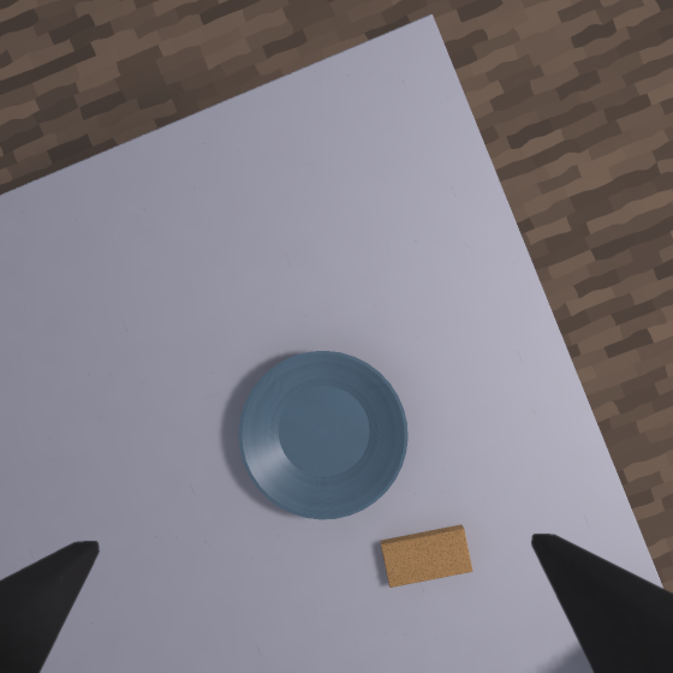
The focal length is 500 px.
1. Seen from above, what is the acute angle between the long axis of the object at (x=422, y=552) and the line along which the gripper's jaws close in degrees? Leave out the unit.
11
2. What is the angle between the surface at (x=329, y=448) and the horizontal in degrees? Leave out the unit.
0
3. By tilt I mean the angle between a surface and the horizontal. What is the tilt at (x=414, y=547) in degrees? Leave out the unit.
0
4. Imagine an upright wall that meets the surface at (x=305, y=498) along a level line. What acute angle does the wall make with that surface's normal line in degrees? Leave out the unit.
33
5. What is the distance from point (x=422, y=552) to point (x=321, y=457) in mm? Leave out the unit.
125
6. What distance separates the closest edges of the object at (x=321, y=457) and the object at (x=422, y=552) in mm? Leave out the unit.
41
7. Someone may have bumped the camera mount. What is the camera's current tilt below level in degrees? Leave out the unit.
89
